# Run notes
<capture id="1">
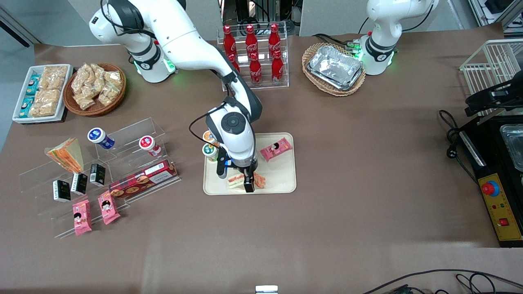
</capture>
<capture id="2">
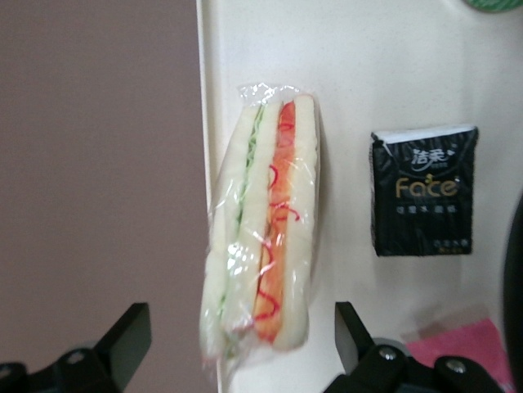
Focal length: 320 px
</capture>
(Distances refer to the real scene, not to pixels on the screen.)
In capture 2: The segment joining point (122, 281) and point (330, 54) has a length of 23.2 cm.
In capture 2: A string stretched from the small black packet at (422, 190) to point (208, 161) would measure 13.3 cm.
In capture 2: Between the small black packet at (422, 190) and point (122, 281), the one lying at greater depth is point (122, 281).
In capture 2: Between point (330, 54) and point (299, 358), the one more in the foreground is point (330, 54).
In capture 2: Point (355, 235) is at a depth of 20.9 cm.
